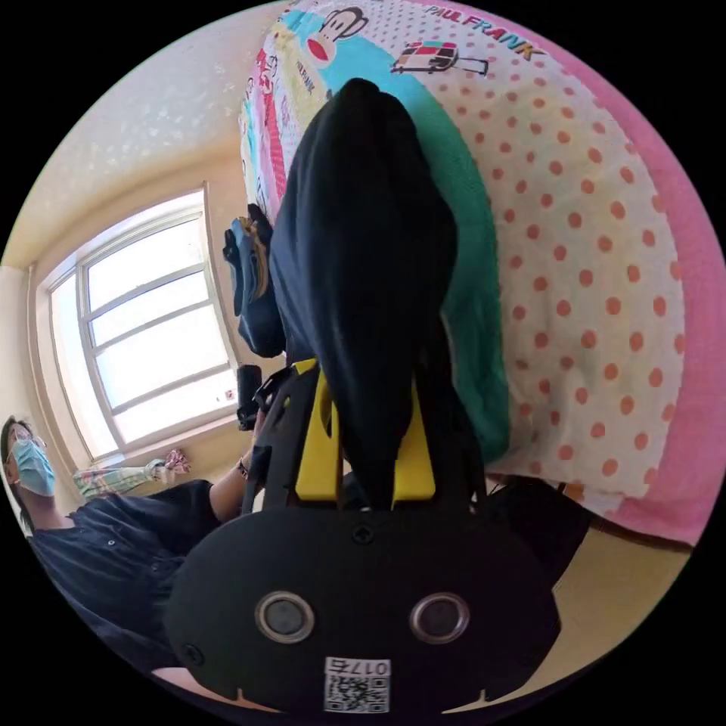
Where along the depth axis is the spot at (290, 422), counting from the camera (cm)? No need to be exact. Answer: Approx. 8 centimetres
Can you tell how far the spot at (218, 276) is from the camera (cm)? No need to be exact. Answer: Approx. 112 centimetres
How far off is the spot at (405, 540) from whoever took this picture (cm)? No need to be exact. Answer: Approx. 4 centimetres
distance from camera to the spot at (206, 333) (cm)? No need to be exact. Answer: Approx. 134 centimetres
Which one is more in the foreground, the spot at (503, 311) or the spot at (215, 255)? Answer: The spot at (503, 311)
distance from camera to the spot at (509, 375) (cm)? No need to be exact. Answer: Approx. 10 centimetres
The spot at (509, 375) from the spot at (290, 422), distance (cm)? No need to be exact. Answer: Approx. 12 centimetres
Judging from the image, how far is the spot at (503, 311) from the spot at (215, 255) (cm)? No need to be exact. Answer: Approx. 160 centimetres
